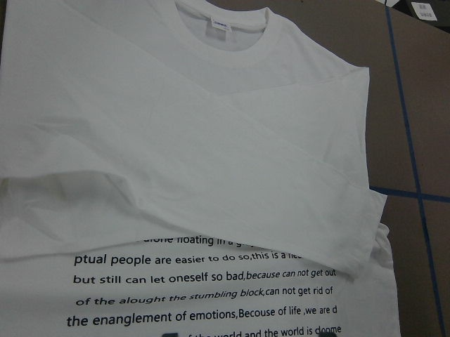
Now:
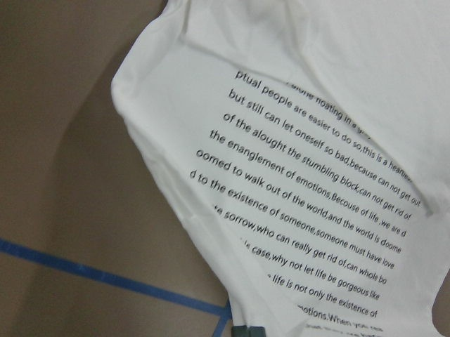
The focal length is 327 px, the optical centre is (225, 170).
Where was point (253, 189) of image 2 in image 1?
out of view
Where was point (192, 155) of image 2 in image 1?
out of view
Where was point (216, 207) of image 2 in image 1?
out of view
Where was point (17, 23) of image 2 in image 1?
out of view
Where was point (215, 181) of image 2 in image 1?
out of view
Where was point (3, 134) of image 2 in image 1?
out of view
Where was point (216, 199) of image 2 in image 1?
out of view
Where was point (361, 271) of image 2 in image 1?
out of view
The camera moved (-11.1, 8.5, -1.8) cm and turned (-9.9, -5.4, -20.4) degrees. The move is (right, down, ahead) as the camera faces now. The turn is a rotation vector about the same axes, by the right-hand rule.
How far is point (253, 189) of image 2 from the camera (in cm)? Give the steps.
Match in image 1: out of view, so can't triangulate
Depth ≈ 33.6 cm
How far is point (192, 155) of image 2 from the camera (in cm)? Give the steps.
Match in image 1: out of view, so can't triangulate
Depth ≈ 31.0 cm
